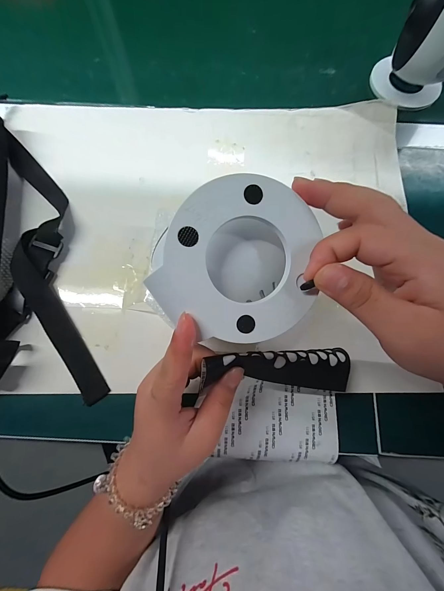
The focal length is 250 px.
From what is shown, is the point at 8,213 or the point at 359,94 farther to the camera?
the point at 359,94

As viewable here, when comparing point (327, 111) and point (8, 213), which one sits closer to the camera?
point (8, 213)

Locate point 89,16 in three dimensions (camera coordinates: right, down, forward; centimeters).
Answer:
(-30.0, -63.0, 56.9)

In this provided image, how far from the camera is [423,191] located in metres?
0.306

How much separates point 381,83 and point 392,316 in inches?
15.62

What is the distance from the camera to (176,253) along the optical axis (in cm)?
13.4

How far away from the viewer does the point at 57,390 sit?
0.782 ft

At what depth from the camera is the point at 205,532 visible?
211mm

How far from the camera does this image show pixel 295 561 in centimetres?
17.9

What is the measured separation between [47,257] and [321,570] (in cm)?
35.1

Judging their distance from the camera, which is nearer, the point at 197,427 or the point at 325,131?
the point at 197,427

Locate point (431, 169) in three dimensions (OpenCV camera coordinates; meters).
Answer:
(0.262, -0.157, 0.315)

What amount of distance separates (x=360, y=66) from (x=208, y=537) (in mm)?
578

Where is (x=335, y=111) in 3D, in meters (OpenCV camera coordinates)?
(0.148, -0.239, 0.327)

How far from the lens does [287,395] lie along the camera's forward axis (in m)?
0.236

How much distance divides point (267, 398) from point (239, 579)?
0.121m

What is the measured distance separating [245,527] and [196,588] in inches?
1.95

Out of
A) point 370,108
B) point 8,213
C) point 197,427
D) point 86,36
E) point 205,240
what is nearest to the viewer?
point 205,240

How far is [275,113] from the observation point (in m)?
0.325

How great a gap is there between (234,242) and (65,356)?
0.209 metres

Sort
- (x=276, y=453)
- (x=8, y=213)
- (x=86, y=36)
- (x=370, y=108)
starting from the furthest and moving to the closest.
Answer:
(x=86, y=36), (x=370, y=108), (x=8, y=213), (x=276, y=453)

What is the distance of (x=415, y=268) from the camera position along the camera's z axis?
117 mm

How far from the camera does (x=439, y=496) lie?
0.304 m
